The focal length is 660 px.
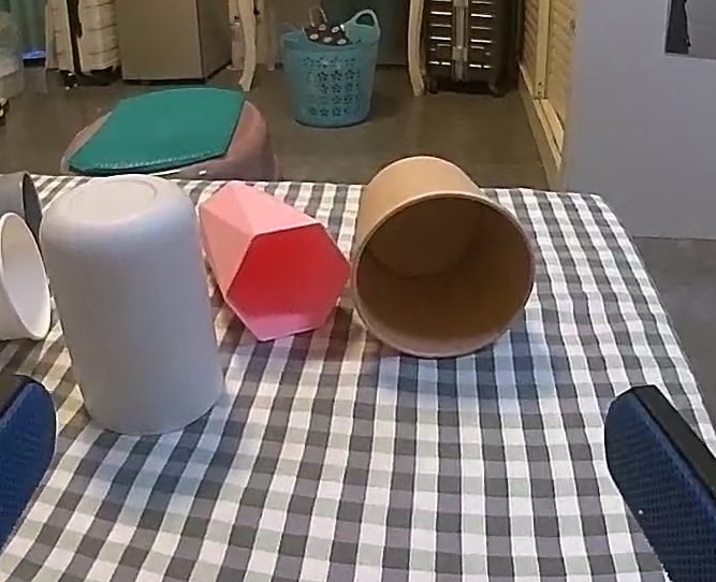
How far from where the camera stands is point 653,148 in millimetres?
1348

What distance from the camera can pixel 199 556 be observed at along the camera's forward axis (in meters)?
0.23

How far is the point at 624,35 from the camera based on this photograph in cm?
122.4

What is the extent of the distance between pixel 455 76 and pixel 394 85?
0.26 m

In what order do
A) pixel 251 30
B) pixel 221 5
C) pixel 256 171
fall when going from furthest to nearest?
1. pixel 221 5
2. pixel 251 30
3. pixel 256 171

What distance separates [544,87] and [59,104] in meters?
1.94

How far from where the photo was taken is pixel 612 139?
1350mm

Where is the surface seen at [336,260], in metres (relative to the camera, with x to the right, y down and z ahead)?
(-0.011, -0.016, 0.339)

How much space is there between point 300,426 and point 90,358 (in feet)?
0.31

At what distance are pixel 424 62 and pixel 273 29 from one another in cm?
70.6

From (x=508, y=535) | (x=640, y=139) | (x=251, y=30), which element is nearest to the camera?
(x=508, y=535)

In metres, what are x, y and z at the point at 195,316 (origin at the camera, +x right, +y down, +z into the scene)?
(-0.068, 0.012, 0.276)

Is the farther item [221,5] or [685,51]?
[221,5]

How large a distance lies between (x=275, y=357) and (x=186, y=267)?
3.32 inches

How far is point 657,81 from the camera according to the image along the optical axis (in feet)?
4.14

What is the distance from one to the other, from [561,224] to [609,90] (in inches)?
39.76

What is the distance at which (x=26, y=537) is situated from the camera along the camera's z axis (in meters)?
0.22

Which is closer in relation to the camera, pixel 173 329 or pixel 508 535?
pixel 508 535

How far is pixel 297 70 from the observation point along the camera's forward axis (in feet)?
6.78

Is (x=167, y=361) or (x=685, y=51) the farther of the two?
(x=685, y=51)

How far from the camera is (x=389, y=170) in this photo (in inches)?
14.16

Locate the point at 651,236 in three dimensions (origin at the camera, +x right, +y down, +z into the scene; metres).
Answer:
(0.696, -0.111, 1.464)

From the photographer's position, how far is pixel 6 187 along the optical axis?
0.36m
